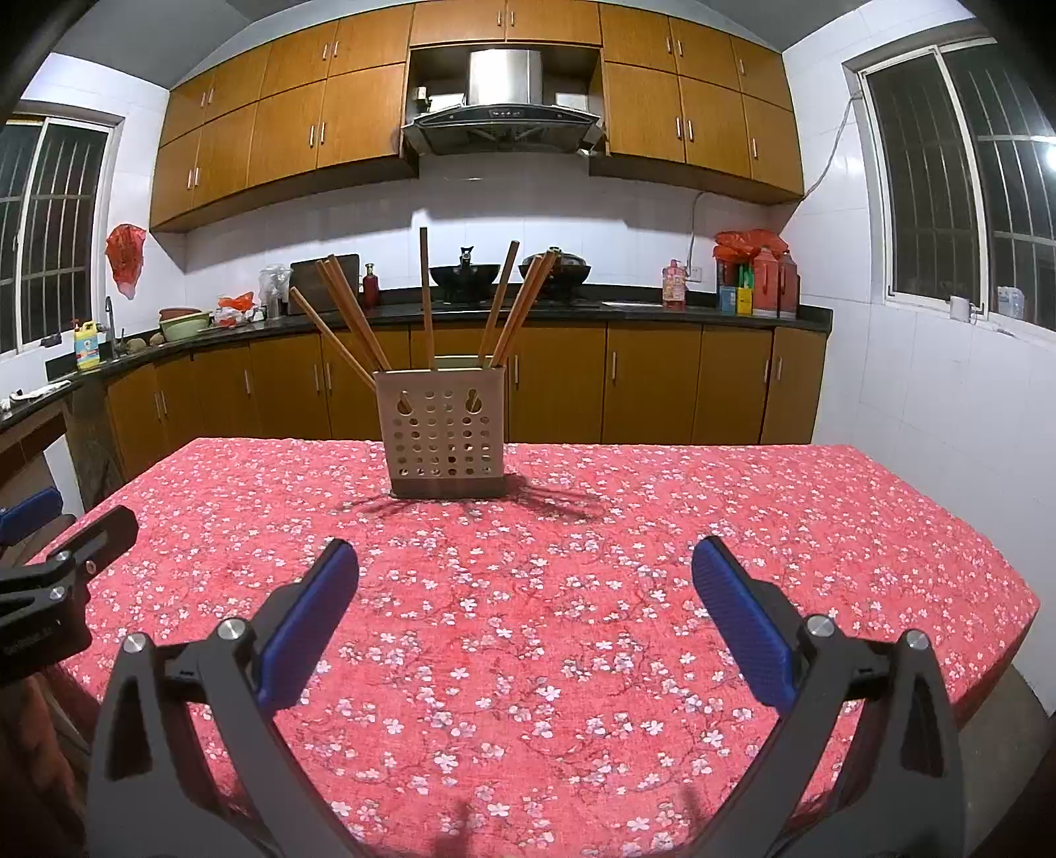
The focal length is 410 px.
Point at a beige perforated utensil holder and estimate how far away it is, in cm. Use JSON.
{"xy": [441, 418], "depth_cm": 40.4}
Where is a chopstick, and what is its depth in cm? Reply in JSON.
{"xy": [328, 266], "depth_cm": 31.2}
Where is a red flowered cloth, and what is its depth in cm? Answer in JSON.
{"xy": [526, 674], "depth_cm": 22.1}
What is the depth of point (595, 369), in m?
1.569
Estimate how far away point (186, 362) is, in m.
1.383
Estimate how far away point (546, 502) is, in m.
0.429
